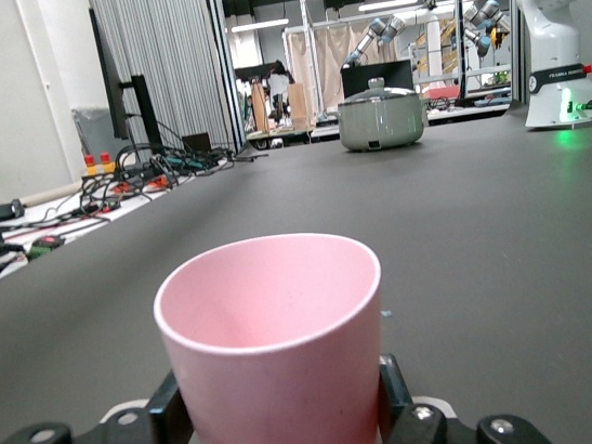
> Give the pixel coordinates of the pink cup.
x=276, y=351
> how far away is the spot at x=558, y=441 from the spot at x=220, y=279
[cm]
14.1
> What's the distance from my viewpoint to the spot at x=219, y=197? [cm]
82.8
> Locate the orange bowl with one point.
not in view
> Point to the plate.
plate not visible
